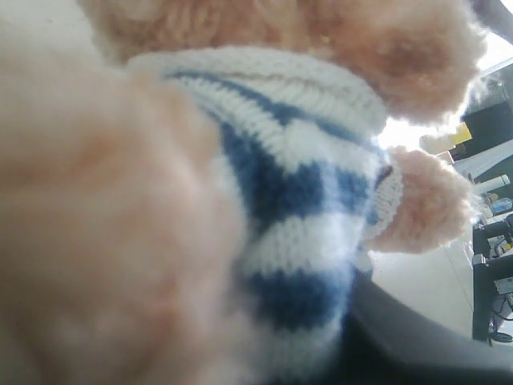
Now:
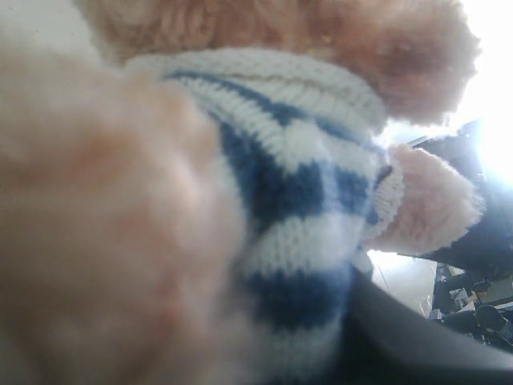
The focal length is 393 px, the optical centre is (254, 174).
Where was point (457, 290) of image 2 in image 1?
[496, 238]
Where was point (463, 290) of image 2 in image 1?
[502, 238]
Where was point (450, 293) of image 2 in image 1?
[489, 240]
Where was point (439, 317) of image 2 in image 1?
[483, 261]
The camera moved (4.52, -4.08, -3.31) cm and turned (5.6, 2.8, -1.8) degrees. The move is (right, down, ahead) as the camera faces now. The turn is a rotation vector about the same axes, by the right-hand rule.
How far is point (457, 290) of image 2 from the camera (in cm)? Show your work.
In image 1: (496, 238)
Lens distortion: small
Without the rotation = (496, 238) rotated by (-5.6, -2.8, 1.8) degrees = (472, 283)
Disparity in x = 472 - 457 = 15 px
Pixels from centre = 472 - 254 = 218 px
Depth = (focal length * move right - pixels from centre * move ahead) / disparity = (393 * 4.52 - 218 * (-3.31)) / 15 = (1776.36 - (-721.58)) / 15 = 2497.94 / 15 = 166.5 cm
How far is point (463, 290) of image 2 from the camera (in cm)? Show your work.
In image 1: (502, 238)
Lens distortion: small
Without the rotation = (502, 238) rotated by (-5.6, -2.8, 1.8) degrees = (478, 283)
Disparity in x = 478 - 463 = 15 px
Pixels from centre = 478 - 254 = 224 px
Depth = (focal length * move right - pixels from centre * move ahead) / disparity = (393 * 4.52 - 224 * (-3.31)) / 15 = (1776.36 - (-741.44)) / 15 = 2517.8 / 15 = 167.9 cm
